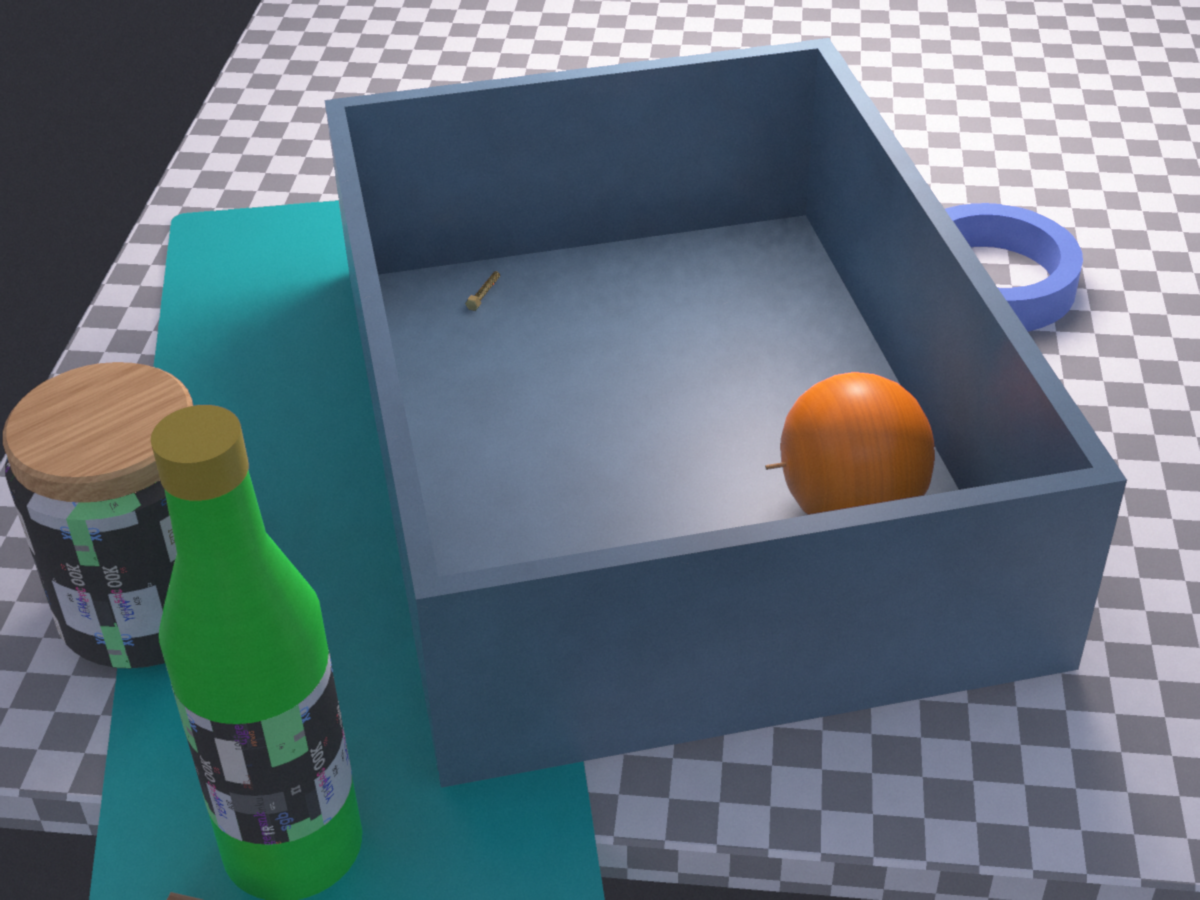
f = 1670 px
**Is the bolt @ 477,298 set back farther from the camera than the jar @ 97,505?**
yes

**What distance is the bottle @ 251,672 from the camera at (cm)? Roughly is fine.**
60 cm

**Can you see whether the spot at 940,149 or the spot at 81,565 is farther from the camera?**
the spot at 940,149

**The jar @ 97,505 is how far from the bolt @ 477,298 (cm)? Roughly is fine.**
33 cm

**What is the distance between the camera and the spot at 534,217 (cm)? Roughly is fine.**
102 cm

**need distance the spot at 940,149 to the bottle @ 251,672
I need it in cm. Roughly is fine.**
69 cm

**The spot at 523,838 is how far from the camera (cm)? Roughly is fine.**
72 cm

